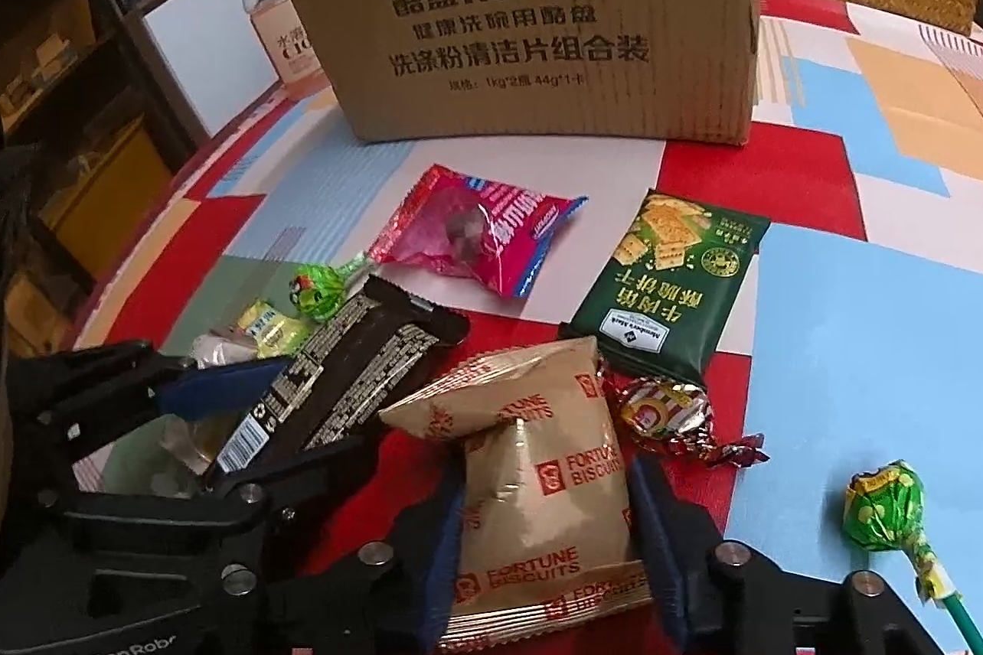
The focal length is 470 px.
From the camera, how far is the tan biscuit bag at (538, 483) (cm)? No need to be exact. 10 cm
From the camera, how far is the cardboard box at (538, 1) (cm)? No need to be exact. 16 cm
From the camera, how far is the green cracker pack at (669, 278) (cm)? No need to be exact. 16 cm
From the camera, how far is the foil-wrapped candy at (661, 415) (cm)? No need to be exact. 13 cm
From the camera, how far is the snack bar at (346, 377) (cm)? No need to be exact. 15 cm
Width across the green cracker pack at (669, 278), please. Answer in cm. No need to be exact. 5 cm
